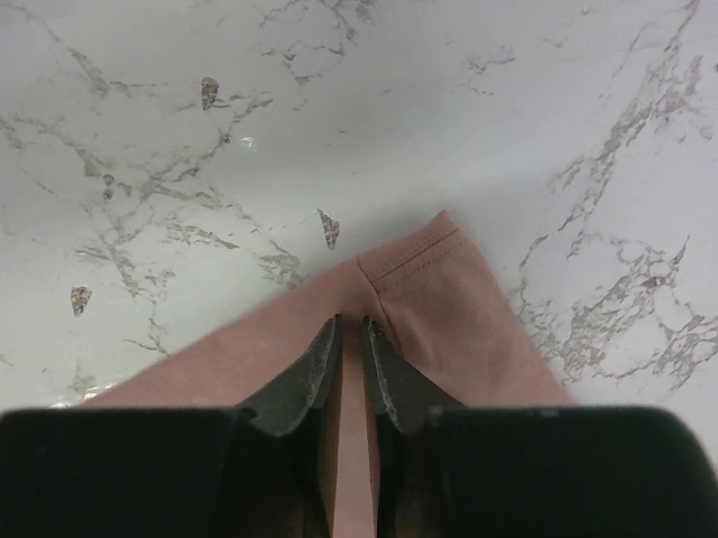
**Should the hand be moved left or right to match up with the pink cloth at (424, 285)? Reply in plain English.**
From the hand's current position, the pink cloth at (424, 285) is to the right.

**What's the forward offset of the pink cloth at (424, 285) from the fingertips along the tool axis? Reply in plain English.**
Moving straight along its axis, the tool tip reaches the level of the pink cloth at (424, 285) after 1.4cm.

